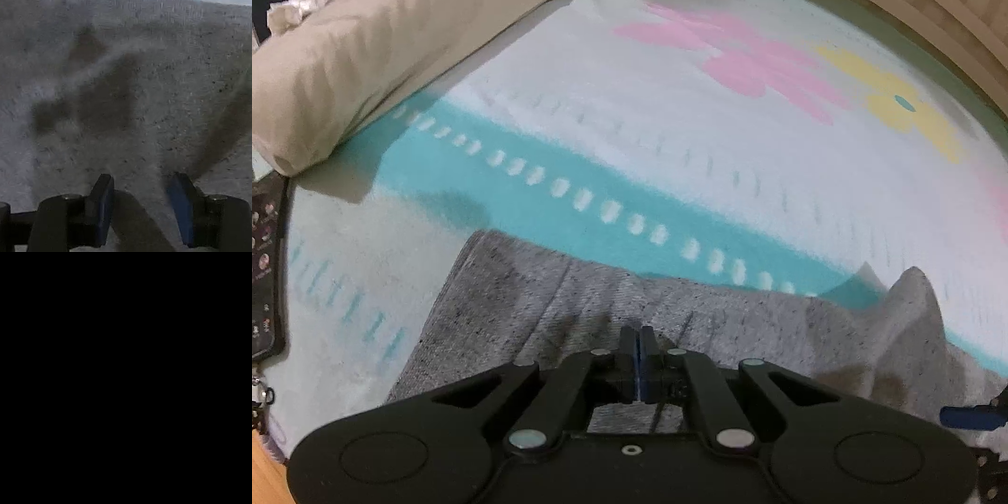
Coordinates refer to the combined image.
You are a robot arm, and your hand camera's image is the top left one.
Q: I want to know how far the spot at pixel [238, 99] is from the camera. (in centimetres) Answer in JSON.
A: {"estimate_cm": 15}
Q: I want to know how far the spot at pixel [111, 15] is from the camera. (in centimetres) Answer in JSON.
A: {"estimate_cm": 19}
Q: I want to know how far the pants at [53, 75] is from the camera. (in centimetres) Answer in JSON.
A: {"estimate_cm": 18}
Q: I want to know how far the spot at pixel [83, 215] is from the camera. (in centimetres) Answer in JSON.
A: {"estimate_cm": 10}
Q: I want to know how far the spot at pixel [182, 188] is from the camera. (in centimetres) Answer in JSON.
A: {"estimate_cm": 12}
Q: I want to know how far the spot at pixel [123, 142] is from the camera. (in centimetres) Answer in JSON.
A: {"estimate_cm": 15}
